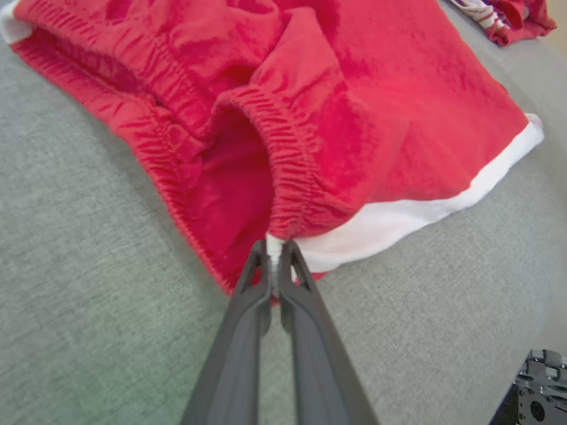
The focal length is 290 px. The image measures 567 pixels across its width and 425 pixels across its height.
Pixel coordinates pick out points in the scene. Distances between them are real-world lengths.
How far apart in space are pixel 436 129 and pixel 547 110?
19.3 cm

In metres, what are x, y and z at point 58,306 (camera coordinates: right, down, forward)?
(-0.083, 0.035, 0.103)

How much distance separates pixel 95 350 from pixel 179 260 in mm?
43

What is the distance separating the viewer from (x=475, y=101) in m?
0.22

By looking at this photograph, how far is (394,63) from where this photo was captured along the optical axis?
0.668 feet

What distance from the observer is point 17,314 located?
98mm

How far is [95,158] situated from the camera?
0.435ft

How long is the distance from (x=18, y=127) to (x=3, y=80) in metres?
0.04

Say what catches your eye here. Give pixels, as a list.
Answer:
- wheel [558,378]

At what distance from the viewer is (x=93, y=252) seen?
113 mm

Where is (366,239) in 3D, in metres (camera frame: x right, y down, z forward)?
(0.043, 0.014, 0.156)

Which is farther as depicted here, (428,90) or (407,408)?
(428,90)

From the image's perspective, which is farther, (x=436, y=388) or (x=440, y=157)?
(x=440, y=157)

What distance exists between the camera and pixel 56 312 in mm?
102

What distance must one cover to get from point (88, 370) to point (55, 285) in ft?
0.11

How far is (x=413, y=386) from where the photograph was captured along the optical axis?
0.13 meters

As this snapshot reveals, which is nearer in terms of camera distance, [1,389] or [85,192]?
[1,389]

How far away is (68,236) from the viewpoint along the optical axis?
0.11 metres
